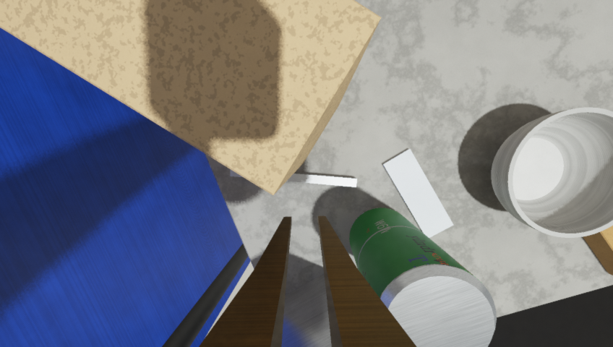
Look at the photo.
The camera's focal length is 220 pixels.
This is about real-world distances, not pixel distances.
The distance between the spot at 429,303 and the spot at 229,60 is 0.149 meters.
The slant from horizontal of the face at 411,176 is 0 deg.
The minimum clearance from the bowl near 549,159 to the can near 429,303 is 0.073 meters.
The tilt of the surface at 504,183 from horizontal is 88 deg.
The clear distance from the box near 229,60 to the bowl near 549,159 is 0.144 meters.
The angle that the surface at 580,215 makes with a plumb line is 17 deg.
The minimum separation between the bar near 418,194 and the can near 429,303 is 0.008 meters.
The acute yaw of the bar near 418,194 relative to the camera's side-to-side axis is 58 deg.
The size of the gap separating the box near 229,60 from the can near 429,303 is 0.081 meters.
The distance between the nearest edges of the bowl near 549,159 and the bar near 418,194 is 0.044 meters.
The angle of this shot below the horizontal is 82 deg.
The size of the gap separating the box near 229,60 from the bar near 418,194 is 0.071 meters.
